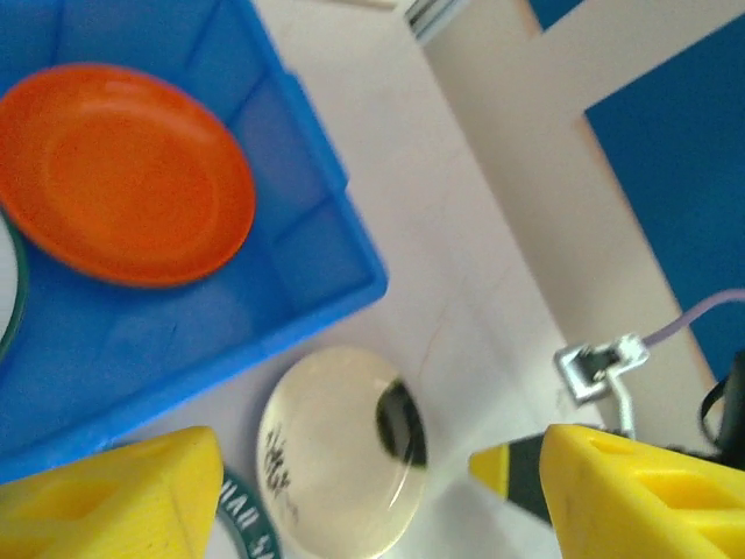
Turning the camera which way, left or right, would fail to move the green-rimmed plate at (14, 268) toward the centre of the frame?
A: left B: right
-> B: right
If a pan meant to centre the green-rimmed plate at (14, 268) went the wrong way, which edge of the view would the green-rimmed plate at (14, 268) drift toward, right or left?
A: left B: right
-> A: left
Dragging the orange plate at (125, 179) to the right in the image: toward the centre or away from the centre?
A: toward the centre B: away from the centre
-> A: toward the centre
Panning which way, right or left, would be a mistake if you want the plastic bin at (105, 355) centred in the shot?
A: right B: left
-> A: right
